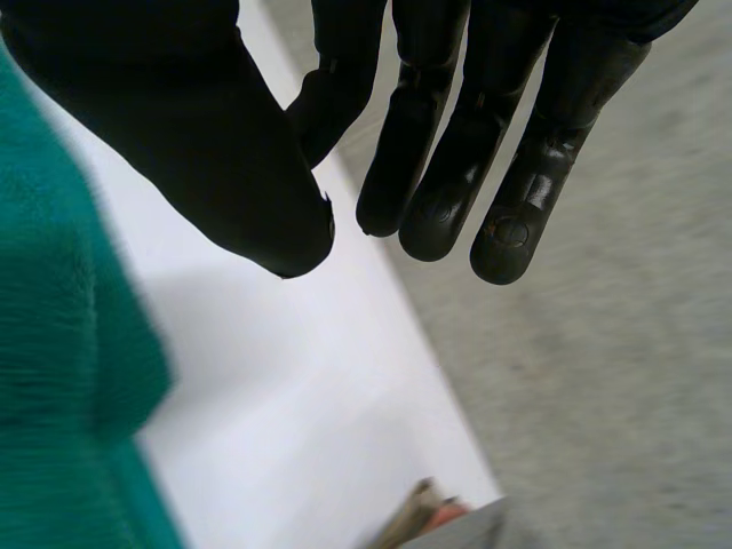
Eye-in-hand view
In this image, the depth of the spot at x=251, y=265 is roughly 40.5 cm.
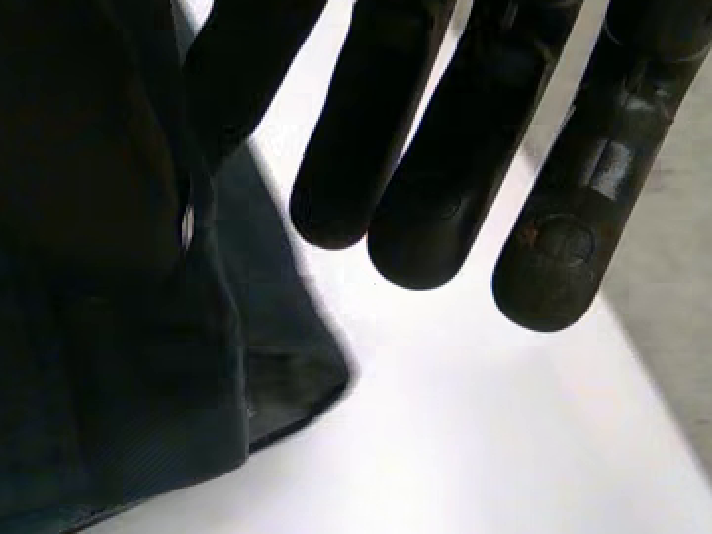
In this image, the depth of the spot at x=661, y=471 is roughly 53.9 cm.
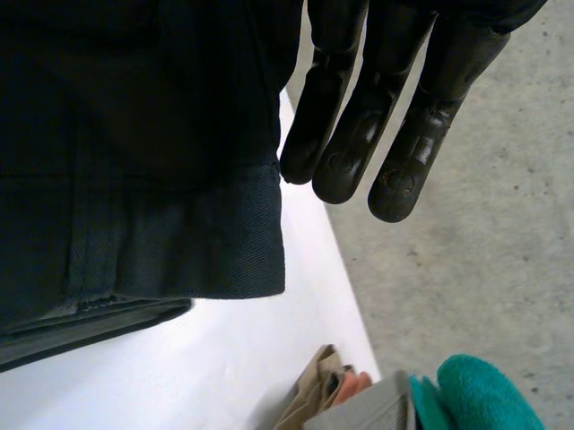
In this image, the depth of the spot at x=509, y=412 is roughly 21.8 cm.
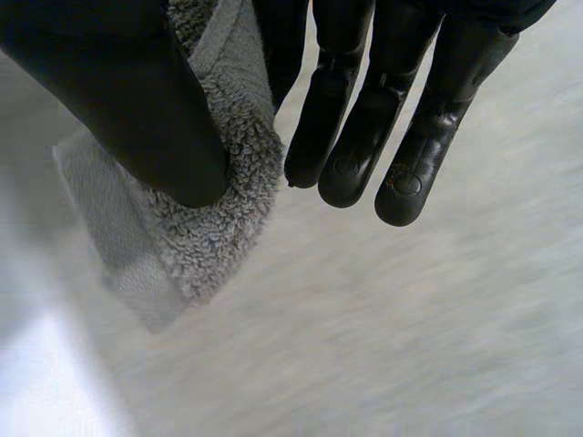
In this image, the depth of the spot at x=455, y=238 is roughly 57.9 cm.
